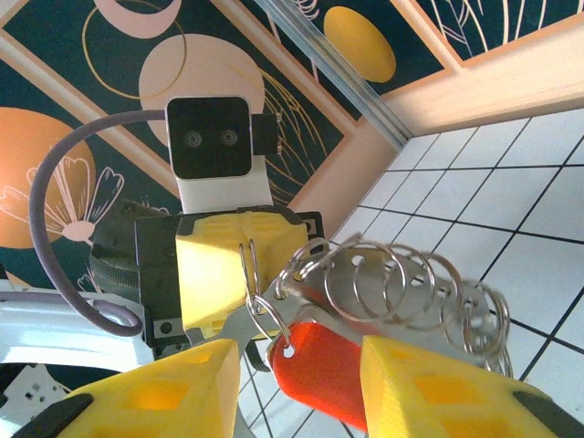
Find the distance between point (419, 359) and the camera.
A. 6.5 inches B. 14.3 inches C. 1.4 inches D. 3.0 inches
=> D.
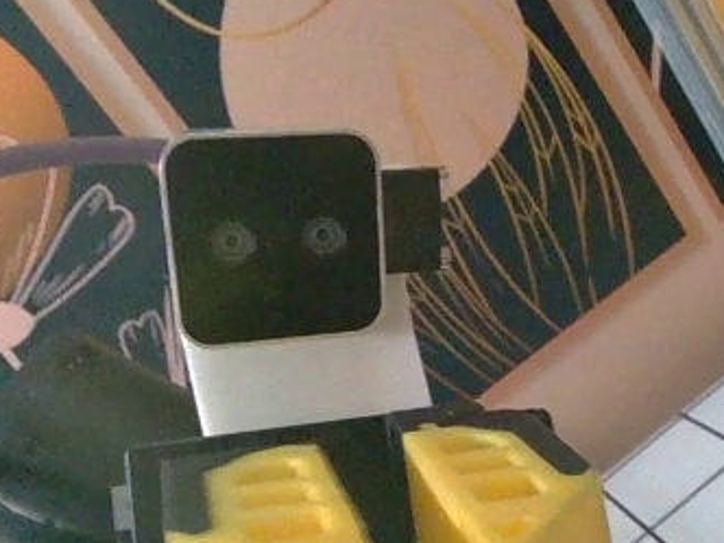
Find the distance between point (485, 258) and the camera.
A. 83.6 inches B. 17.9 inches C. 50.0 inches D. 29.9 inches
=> D.
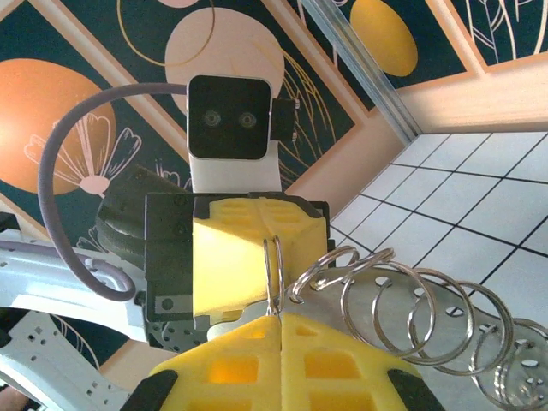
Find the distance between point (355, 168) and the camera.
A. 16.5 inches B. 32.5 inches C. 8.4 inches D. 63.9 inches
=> B.
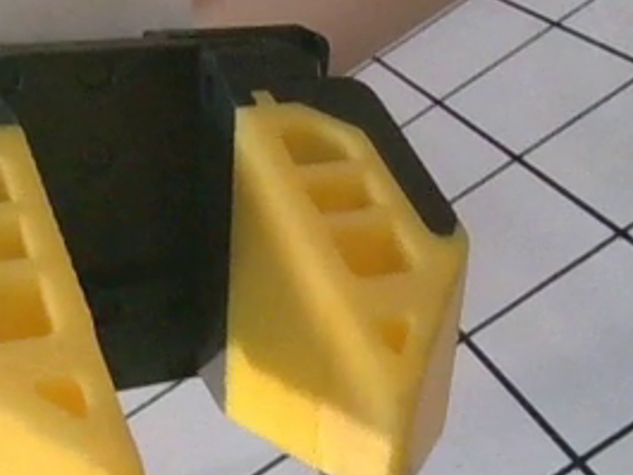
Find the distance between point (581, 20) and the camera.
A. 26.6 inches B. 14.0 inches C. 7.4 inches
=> A.
